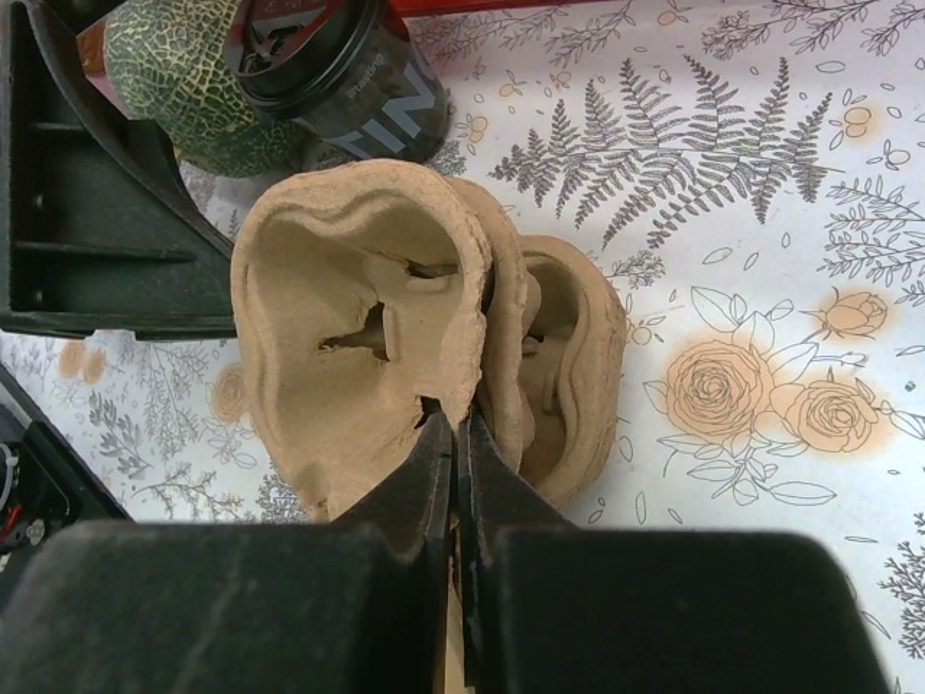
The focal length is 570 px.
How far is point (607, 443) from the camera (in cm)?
20.9
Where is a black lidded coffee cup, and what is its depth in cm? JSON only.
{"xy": [347, 73], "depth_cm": 25.1}
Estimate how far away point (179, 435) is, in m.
0.386
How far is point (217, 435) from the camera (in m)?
0.367
